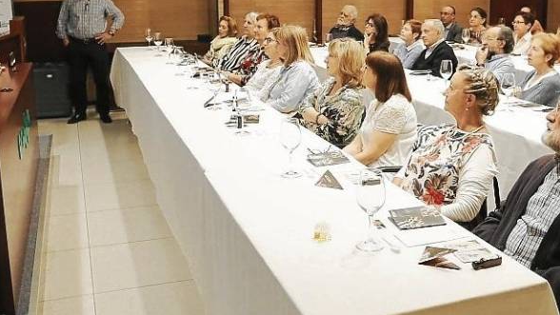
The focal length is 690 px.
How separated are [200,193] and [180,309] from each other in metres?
0.70

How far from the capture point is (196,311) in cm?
324

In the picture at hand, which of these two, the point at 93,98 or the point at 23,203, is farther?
the point at 93,98

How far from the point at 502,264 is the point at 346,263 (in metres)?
0.42

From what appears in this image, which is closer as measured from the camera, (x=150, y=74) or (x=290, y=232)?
(x=290, y=232)

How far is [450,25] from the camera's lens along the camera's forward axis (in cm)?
873

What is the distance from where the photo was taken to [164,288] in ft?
11.4

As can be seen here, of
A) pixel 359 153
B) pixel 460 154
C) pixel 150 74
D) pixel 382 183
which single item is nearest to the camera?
pixel 382 183

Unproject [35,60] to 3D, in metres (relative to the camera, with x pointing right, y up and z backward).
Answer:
(-2.83, 1.13, -8.03)

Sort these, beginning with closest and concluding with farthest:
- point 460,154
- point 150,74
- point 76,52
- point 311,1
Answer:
point 460,154
point 150,74
point 76,52
point 311,1

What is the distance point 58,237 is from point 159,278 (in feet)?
3.09

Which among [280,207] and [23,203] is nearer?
[280,207]

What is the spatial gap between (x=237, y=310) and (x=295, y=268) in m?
0.46

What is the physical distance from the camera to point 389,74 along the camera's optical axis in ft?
10.8

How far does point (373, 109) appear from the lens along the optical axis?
133 inches

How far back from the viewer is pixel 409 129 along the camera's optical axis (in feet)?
10.9

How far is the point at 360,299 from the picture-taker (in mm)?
1668

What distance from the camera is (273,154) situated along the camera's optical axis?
2.99 meters

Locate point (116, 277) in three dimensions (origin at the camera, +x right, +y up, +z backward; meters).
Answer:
(-0.85, -0.62, -3.63)

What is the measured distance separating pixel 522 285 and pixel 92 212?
3.46 meters

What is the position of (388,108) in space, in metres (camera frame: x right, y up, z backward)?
(0.51, 0.23, -3.28)

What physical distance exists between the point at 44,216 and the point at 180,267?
1.32 meters

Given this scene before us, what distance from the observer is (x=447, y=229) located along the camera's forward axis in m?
2.10
